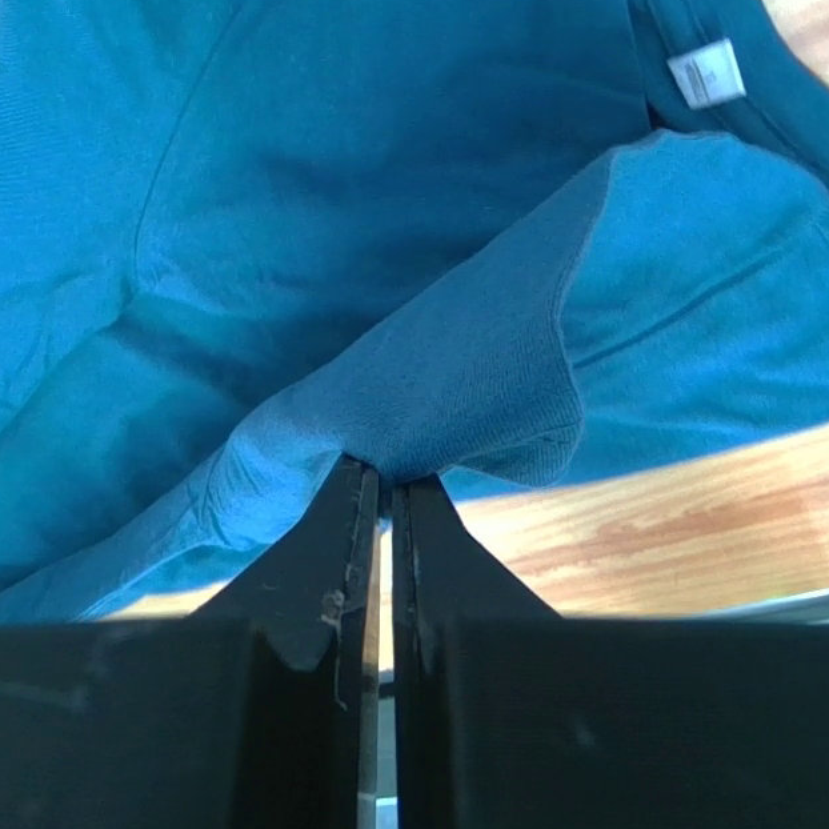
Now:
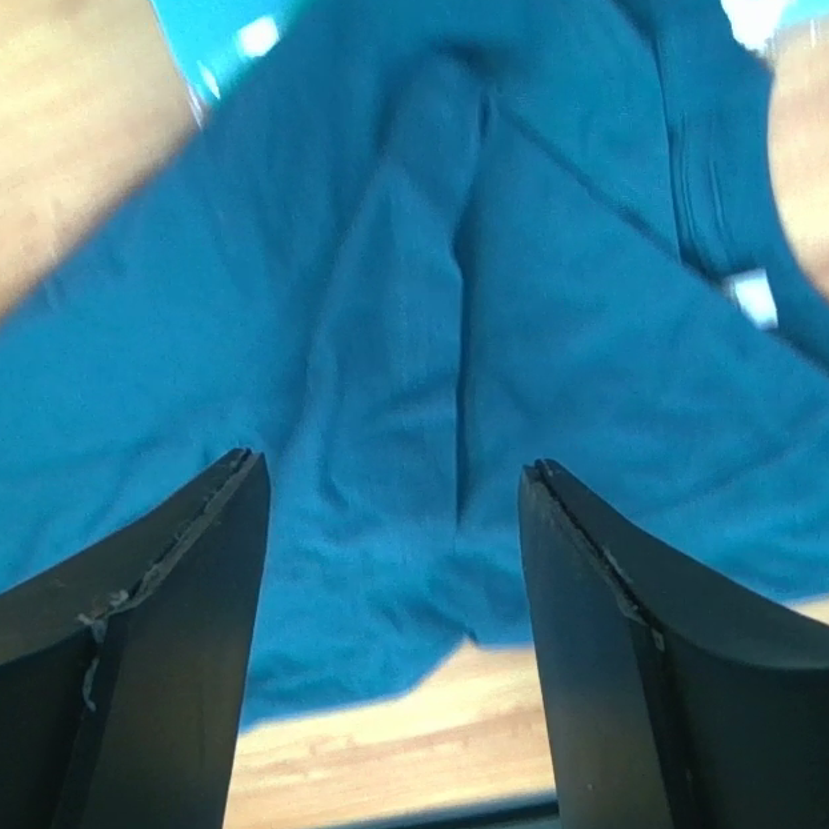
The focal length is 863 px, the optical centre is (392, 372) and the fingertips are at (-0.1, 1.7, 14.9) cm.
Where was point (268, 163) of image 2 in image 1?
out of view
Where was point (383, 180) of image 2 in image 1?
out of view
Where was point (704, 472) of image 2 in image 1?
[668, 302]
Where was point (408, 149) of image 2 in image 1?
out of view
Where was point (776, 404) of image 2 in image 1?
[749, 217]
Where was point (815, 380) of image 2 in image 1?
[793, 183]
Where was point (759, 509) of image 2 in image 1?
[731, 337]
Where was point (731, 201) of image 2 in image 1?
out of view
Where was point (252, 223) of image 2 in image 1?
out of view
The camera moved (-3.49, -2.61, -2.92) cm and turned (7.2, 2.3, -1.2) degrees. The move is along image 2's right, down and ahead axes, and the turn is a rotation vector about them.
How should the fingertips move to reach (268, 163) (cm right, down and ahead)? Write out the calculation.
Same point in image 1: out of view, so can't triangulate
Depth by eye ≈ 26.3 cm
Right of the camera = (x - centre x) * depth / focal length = (268 - 392) * 26.3 / 863 = -3.8 cm
Down from the camera = (y - centre y) * depth / focal length = (163 - 372) * 26.3 / 863 = -6.4 cm
Offset = (right, down, depth) - fingertips = (-3.8, -6.4, 26.3) - (-0.1, 1.7, 14.9) = (-3.7, -8.1, 11.4) cm
If I closed now, would that point be between the fingertips? no
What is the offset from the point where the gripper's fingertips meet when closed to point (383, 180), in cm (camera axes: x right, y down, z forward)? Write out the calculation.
Same point in image 1: out of view, so can't triangulate
Depth by eye ≈ 26.0 cm
Right of the camera = (x - centre x) * depth / focal length = (383 - 392) * 26.0 / 863 = -0.3 cm
Down from the camera = (y - centre y) * depth / focal length = (180 - 372) * 26.0 / 863 = -5.8 cm
Offset = (right, down, depth) - fingertips = (-0.3, -5.8, 26.0) - (-0.1, 1.7, 14.9) = (-0.2, -7.5, 11.1) cm
If I closed now, would that point be between the fingertips? no
